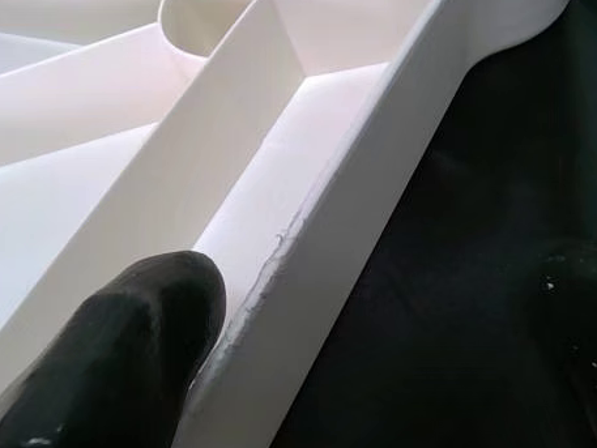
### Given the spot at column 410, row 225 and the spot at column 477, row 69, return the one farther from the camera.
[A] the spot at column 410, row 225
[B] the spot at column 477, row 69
[B]

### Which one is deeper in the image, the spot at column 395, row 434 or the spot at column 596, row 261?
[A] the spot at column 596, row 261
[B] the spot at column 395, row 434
[B]

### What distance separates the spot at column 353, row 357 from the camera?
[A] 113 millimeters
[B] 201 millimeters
[A]

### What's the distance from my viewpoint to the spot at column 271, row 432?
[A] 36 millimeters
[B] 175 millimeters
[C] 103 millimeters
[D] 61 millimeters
[C]

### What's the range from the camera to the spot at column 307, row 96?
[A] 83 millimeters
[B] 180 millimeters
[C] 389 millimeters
[B]

